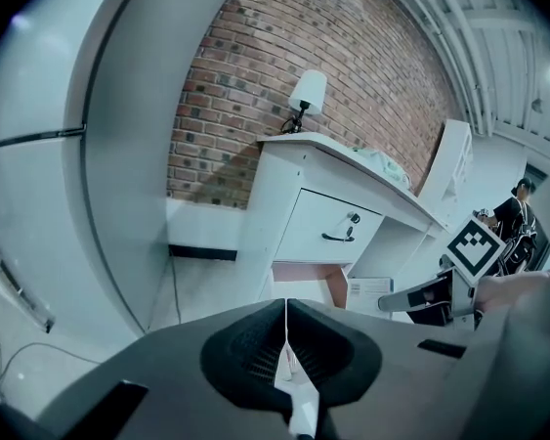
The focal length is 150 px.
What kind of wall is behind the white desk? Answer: The wall behind the desk is made of brick.
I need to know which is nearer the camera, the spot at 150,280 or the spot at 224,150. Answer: the spot at 150,280
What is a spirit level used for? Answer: A spirit level is used to check whether a surface is perfectly horizontal or vertical.
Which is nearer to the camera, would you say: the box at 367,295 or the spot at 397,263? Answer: the box at 367,295
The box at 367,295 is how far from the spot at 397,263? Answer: 836 millimetres
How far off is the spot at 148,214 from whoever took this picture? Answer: 502 millimetres
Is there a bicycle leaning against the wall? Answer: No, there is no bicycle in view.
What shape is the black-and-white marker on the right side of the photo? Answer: The black-and-white marker is square.
